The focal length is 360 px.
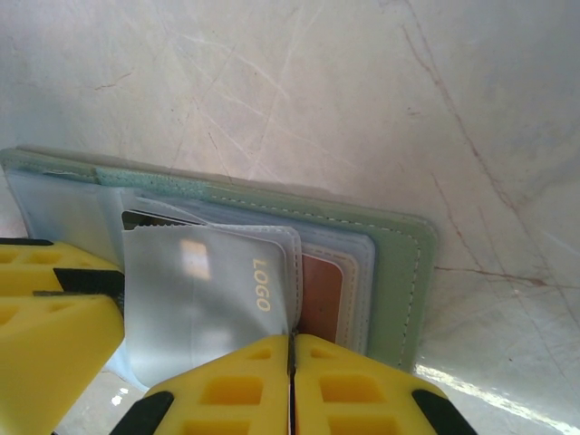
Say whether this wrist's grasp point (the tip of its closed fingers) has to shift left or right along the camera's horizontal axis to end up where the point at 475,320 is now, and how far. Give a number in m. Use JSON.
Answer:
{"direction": "right", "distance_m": 0.040}

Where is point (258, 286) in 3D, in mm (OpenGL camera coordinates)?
(-7, -17, -91)

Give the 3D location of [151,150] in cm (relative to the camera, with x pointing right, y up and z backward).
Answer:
(-3.8, 1.9, -10.2)

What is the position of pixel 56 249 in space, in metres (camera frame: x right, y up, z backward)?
(-0.084, -0.011, -0.129)

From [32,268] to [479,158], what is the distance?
0.13m

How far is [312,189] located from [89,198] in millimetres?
81

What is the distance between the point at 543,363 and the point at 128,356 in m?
0.12

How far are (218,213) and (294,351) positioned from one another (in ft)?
0.13

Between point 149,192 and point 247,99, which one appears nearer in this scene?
point 247,99

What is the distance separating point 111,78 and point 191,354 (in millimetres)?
84

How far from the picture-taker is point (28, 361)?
0.09 m

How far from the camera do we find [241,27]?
0.243 ft

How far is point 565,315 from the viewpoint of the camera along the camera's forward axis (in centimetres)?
6.9

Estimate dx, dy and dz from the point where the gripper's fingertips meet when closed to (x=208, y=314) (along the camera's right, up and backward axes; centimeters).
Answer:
(-2.3, 0.8, -0.9)

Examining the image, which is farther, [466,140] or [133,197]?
[133,197]

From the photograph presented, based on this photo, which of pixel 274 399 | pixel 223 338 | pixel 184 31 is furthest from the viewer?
pixel 223 338

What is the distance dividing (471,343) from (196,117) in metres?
0.09

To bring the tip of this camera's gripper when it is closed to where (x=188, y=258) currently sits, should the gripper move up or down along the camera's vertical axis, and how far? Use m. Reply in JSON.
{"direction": "up", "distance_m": 0.024}

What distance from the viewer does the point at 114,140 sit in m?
0.11

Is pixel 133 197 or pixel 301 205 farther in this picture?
pixel 133 197

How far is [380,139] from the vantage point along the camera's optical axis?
0.07 metres

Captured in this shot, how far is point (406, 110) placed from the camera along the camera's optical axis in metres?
0.07

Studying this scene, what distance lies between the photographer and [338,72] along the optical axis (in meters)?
0.07

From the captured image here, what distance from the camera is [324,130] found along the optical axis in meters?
0.07

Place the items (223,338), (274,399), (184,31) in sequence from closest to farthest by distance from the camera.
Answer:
(274,399), (184,31), (223,338)

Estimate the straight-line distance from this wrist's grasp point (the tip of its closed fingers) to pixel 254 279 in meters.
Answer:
0.02

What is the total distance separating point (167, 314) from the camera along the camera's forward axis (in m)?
0.11
